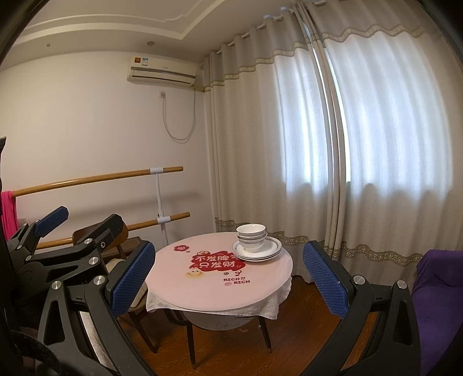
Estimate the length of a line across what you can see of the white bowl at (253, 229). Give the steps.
Physical size ≈ 12.3 cm
Opposite edges: (236, 229), (265, 229)
Size in pixels = 265 - 236 = 29 px
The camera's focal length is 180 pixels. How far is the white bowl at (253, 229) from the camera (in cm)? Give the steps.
Depth = focal length · physical size / size in pixels = 180 · 12.3 / 29 = 76.3 cm
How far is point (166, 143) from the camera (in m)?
1.93
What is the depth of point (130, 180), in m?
1.67
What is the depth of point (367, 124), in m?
0.86
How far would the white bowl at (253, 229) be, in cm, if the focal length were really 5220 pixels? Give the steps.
Depth = focal length · physical size / size in pixels = 5220 · 12.3 / 29 = 2214.0 cm
